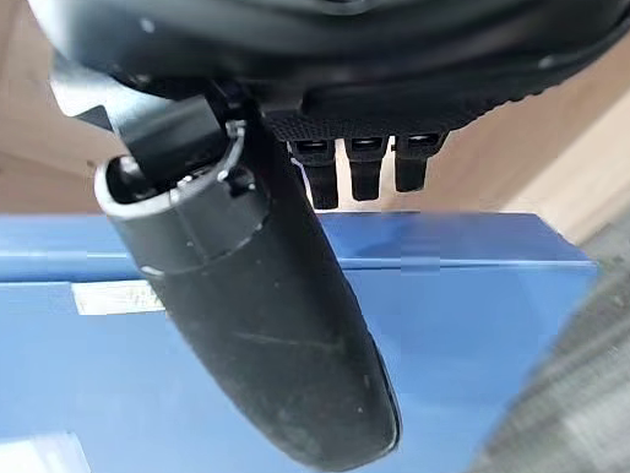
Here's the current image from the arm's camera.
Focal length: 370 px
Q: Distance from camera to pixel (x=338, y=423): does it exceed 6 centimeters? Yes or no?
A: yes
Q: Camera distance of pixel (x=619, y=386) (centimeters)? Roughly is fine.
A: Depth: 53 centimeters.
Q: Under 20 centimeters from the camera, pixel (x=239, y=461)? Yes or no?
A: yes
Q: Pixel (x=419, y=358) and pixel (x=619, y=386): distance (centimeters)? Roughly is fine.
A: Roughly 59 centimeters.
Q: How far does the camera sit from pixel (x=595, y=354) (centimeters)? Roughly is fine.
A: Depth: 56 centimeters.
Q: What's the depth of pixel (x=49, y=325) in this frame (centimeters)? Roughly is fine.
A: Roughly 10 centimeters from the viewpoint.
